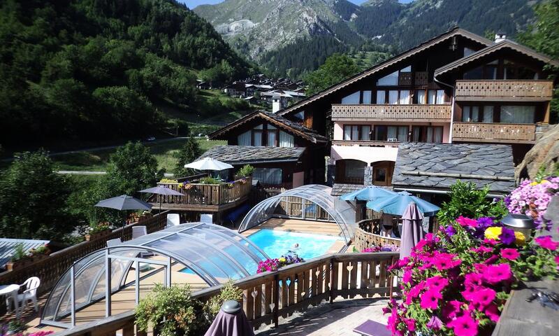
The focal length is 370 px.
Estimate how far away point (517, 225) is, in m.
4.023
